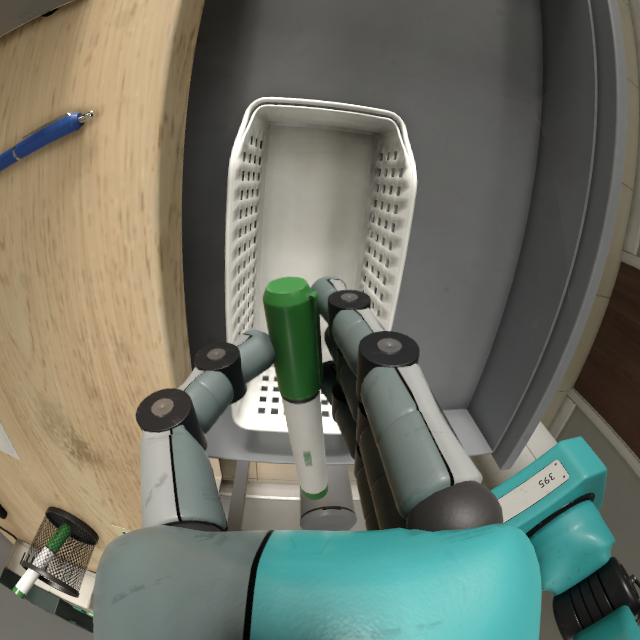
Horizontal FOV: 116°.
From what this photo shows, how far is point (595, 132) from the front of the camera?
0.174 metres

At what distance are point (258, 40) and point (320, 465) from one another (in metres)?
0.342

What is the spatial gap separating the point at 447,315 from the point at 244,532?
34.0 cm

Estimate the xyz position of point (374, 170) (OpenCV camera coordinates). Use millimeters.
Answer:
(50, -137, 265)

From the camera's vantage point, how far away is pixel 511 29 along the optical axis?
0.195m

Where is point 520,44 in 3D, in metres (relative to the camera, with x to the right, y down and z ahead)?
(0.221, -0.304, 0.203)

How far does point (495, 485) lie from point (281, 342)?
0.548 metres

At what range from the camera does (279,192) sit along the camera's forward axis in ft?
0.894

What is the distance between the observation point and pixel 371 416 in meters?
0.062

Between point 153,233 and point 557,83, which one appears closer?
point 153,233

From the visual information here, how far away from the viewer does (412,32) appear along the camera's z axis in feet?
0.679

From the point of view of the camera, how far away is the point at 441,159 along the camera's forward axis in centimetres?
26.6

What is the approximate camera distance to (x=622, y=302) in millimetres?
1108

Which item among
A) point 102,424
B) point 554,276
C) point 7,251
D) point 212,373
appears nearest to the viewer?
point 212,373

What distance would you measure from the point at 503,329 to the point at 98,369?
0.404 meters

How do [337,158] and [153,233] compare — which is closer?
[153,233]

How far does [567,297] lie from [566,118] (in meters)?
0.185

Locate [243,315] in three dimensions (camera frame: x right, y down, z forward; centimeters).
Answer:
(-6.7, -0.4, 27.2)

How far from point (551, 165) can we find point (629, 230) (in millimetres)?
1578

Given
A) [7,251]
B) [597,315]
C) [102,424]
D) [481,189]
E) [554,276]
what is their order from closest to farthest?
[7,251] → [102,424] → [554,276] → [481,189] → [597,315]

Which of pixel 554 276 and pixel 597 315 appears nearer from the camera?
pixel 554 276

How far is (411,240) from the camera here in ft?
0.985

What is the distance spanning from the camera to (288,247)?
29.5cm
